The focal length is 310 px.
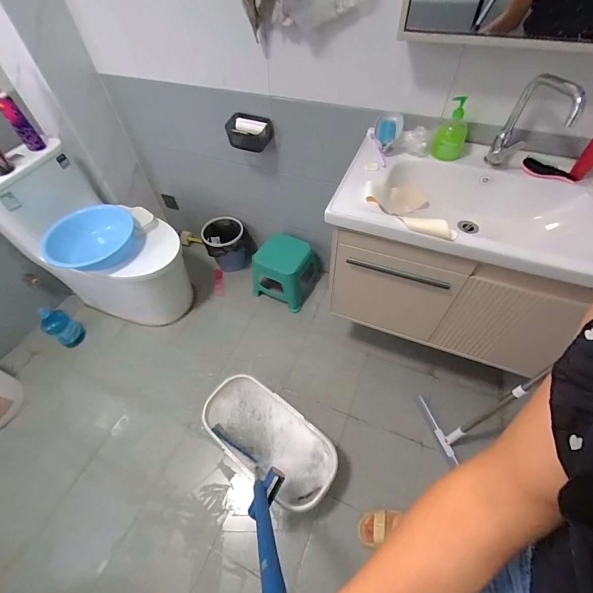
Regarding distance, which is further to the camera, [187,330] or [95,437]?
[187,330]

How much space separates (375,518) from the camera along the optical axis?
974 mm

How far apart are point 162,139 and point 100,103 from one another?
10.88 inches

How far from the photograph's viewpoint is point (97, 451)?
1180 mm

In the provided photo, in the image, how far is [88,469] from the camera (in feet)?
3.76

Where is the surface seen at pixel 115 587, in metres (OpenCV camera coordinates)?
(-0.561, 0.903, 0.955)

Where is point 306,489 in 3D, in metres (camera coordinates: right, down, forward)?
(0.031, 0.610, 0.970)

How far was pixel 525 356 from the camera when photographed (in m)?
0.91

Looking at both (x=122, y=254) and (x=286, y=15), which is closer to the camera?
(x=286, y=15)

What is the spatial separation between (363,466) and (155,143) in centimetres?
157.8

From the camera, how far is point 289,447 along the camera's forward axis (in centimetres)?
103.5

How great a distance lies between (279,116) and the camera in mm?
1078

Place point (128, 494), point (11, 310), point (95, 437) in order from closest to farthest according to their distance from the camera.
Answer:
point (128, 494) < point (95, 437) < point (11, 310)

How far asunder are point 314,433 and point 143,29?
4.834ft

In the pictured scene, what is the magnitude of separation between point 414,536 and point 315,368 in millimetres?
1056

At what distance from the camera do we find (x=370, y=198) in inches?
31.70

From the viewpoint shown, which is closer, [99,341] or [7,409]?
[7,409]

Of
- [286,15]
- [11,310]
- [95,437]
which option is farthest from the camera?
[11,310]

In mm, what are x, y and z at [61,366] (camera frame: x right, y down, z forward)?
(-1020, 302, 1332)

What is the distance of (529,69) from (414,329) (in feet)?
2.37

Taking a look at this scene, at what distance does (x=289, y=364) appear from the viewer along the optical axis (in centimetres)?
135.8

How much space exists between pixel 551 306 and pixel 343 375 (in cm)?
76.8

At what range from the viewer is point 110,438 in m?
1.21
